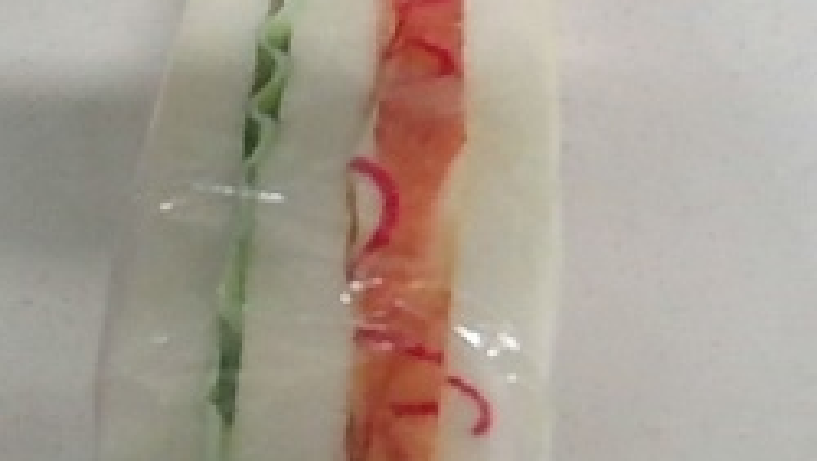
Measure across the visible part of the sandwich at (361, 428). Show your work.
Physical size ~ 4.6 cm
Endpoints: (100, 415), (551, 438)
Size in the image = sqrt((551 - 100)**2 + (438 - 415)**2) = 452 px
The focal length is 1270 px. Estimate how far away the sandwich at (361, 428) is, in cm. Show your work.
Depth = focal length * physical size / size in the image = 1270 * 4.6 / 452 = 12.9 cm
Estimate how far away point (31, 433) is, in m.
0.227
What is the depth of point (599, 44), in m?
0.211
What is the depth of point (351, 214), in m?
0.132
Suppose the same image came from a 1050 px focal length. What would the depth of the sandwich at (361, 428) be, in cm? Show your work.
Depth = focal length * physical size / size in the image = 1050 * 4.6 / 452 = 10.7 cm
